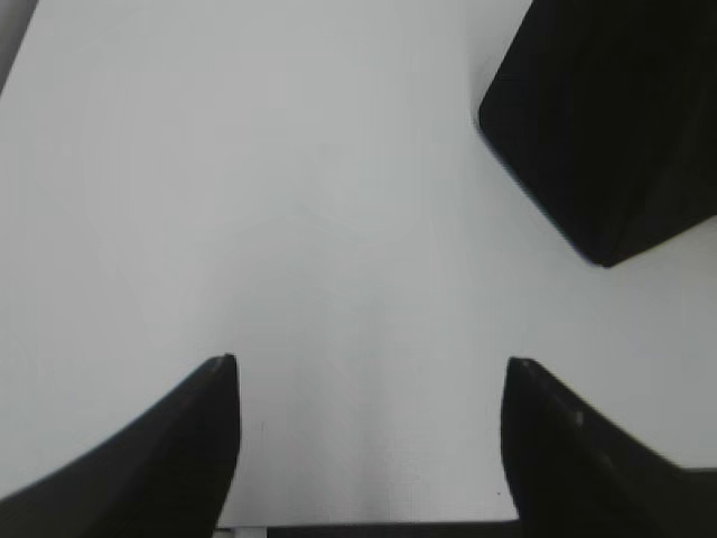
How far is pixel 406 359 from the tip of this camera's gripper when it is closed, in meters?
0.246

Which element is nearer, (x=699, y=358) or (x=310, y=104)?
(x=699, y=358)

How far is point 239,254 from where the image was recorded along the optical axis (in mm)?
407

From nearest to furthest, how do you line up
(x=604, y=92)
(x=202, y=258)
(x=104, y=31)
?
(x=604, y=92) → (x=202, y=258) → (x=104, y=31)

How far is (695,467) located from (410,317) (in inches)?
7.30

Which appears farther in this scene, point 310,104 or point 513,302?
point 310,104

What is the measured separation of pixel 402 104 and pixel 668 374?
0.930 ft

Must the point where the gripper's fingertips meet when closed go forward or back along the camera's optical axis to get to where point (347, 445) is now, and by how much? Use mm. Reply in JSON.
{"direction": "forward", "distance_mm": 216}

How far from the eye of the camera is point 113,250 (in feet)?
1.357

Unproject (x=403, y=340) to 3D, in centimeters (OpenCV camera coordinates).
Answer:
(3.0, 6.0, 36.8)

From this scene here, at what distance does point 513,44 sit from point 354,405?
0.823 feet

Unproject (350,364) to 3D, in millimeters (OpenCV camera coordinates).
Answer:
(-6, 75, 361)

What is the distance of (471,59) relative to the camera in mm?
492

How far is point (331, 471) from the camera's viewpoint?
0.330 metres

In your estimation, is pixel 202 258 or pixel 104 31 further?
pixel 104 31

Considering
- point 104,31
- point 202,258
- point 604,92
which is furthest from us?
point 104,31

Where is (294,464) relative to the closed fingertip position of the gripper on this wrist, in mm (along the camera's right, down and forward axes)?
(-41, 97, 212)

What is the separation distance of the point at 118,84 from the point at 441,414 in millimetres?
398

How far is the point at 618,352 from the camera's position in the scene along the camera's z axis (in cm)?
35.6

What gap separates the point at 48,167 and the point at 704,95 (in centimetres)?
46.0

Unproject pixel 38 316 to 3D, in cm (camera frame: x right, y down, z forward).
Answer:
(-22.4, 4.6, 38.9)

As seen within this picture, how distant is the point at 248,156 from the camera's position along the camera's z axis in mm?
452

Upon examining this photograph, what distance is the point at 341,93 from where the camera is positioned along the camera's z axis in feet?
1.577

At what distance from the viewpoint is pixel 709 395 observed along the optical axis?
340mm

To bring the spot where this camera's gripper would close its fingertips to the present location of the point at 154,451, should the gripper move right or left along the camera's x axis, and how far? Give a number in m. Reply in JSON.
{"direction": "left", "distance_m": 0.032}

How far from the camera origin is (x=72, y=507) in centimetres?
6.7
